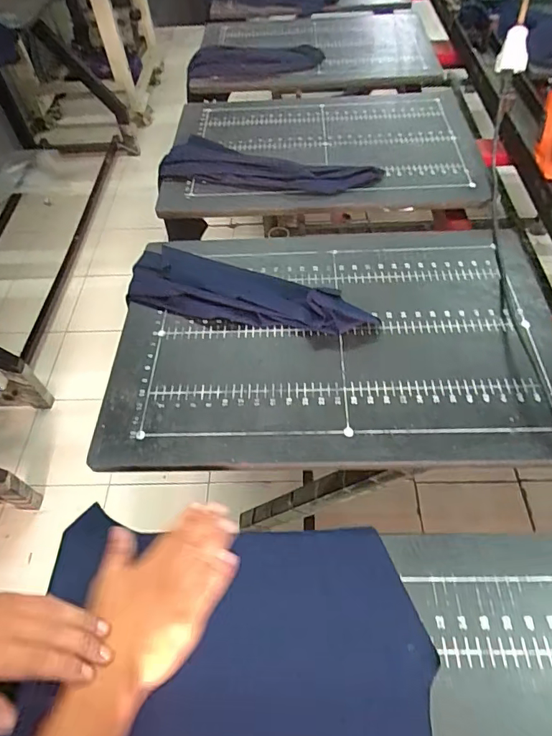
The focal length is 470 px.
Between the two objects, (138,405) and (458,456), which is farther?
(138,405)

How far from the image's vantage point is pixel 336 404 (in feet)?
1.909

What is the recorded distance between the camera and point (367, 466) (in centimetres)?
53.4

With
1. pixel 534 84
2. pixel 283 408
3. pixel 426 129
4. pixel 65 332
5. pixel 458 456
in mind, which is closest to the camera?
pixel 458 456

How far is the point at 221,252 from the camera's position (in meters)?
0.763

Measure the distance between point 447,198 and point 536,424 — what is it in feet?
1.528

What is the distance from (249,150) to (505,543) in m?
0.830

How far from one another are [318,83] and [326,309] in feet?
2.609

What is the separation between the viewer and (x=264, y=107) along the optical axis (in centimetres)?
102.8

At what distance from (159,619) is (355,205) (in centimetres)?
69.9

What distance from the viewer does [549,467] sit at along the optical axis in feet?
1.708

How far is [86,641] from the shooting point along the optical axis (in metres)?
0.385

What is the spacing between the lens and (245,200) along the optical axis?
0.851m

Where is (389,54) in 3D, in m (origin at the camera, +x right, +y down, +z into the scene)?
(0.297, -0.821, 1.206)

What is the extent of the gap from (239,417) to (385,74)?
1.034 metres

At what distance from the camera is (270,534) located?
485mm

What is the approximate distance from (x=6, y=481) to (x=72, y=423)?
38.9 centimetres

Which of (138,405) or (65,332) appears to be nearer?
(138,405)

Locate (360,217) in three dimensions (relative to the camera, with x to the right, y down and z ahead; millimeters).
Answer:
(155, -275, 847)

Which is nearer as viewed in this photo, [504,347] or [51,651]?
[51,651]

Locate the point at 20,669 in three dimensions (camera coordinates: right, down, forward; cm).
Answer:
(-19.1, 22.5, 35.8)

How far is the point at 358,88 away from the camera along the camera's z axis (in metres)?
1.116

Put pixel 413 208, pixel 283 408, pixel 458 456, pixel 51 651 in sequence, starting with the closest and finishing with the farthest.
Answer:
pixel 51 651
pixel 458 456
pixel 283 408
pixel 413 208
